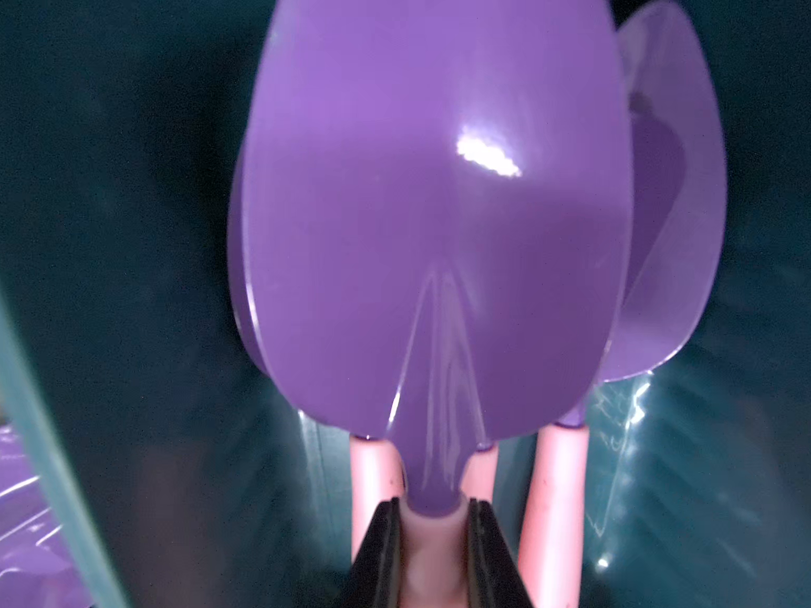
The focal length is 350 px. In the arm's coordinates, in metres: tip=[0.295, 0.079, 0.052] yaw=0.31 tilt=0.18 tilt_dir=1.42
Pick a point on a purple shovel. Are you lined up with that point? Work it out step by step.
Purple shovel: pixel (434, 218)
Where the gripper would land: (442, 519)
Error right in the picture ≈ -0.002 m
Error up in the picture ≈ 0.074 m
Picture right, in the arm's axes = (cos(yaw), sin(yaw)) = (cos(0.31), sin(0.31)) = (0.952, 0.305)
Picture up, in the arm's axes = (-sin(yaw), cos(yaw)) = (-0.305, 0.952)
Move = error right · picture right + error up · picture up = -0.002 · (0.952, 0.305) + 0.074 · (-0.305, 0.952) = (-0.024, 0.070) m
Target = tip + move = (0.295, 0.079) + (-0.024, 0.070) = (0.271, 0.149) m
Distance to move = √((-0.024)² + 0.070²) = 0.074 m
Lined up (within 0.02 m)? 0.074 ≥ 0.02, so no
